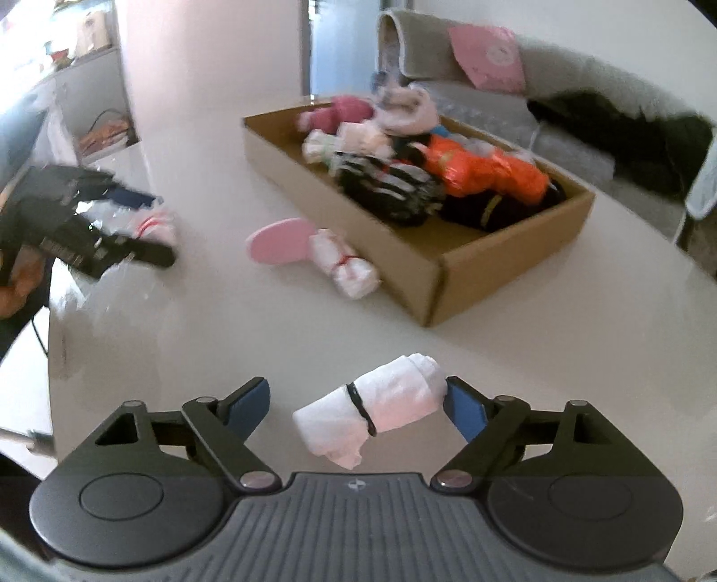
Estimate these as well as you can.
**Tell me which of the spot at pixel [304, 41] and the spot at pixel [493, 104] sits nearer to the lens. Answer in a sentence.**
Between the spot at pixel [304, 41] and the spot at pixel [493, 104], the one more in the foreground is the spot at pixel [493, 104].

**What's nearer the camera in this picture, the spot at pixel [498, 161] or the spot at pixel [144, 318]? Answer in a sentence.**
Between the spot at pixel [498, 161] and the spot at pixel [144, 318], the one more in the foreground is the spot at pixel [144, 318].

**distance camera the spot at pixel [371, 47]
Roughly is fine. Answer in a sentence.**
In this image, the depth of the spot at pixel [371, 47] is roughly 1732 mm.

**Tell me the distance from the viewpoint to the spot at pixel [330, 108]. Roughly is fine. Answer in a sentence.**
The distance between the lens and the spot at pixel [330, 108] is 334 mm.

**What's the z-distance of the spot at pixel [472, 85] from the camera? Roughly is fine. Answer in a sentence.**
The scene depth at the spot at pixel [472, 85] is 1198 mm.

